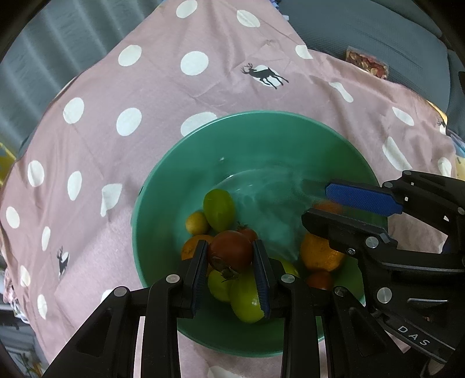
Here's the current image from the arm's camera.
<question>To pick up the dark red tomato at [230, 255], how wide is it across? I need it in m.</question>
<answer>Maybe 0.028 m.</answer>
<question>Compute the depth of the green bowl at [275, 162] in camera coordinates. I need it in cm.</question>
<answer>I'd estimate 20.2 cm.</answer>
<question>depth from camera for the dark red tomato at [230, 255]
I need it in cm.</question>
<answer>Looks like 10.3 cm.</answer>
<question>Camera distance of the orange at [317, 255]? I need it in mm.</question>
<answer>Estimated at 131 mm.</answer>
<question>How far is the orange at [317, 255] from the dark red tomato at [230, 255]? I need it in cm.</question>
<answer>Around 7.9 cm, point to point.</answer>
